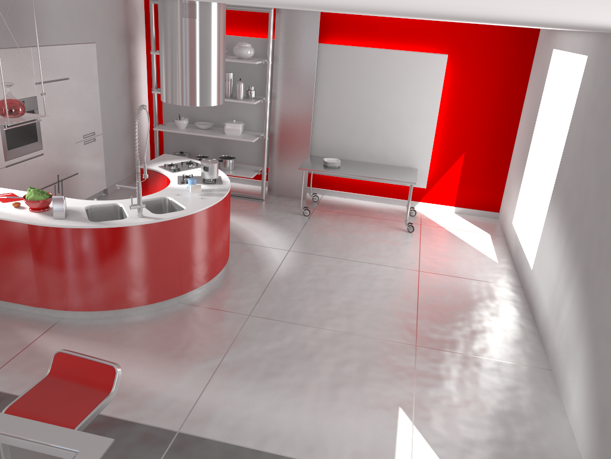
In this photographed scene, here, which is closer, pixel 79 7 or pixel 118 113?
pixel 79 7

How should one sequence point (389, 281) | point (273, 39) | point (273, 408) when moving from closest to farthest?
point (273, 408) → point (389, 281) → point (273, 39)

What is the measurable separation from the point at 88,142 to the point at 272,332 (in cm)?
399

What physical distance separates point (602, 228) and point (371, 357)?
1.98 metres

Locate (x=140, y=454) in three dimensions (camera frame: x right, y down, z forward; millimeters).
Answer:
(-1013, 1379, 3249)

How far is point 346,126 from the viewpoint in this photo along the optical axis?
7429 millimetres

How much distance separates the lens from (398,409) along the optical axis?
380 centimetres

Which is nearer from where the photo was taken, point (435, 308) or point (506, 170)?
point (435, 308)

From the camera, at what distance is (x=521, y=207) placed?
6.62m

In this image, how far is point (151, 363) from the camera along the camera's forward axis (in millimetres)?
4076

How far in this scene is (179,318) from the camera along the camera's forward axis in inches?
184

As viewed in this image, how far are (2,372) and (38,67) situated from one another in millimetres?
3473

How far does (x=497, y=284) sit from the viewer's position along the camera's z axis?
5.75 meters

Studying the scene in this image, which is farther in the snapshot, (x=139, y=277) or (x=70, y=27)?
(x=70, y=27)

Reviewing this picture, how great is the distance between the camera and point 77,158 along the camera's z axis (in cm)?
670

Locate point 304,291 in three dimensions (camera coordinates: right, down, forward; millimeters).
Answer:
(-15, 623, 5287)

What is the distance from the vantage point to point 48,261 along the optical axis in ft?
14.2

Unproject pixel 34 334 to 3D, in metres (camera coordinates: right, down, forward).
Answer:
(-2.20, 0.85, 4.31)

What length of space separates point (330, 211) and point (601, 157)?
4.01 meters

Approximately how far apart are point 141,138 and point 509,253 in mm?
5613

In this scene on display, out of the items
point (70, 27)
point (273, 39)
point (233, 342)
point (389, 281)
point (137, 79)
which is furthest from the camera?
point (137, 79)

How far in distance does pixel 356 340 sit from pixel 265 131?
12.3 ft

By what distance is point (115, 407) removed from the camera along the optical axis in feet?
11.8
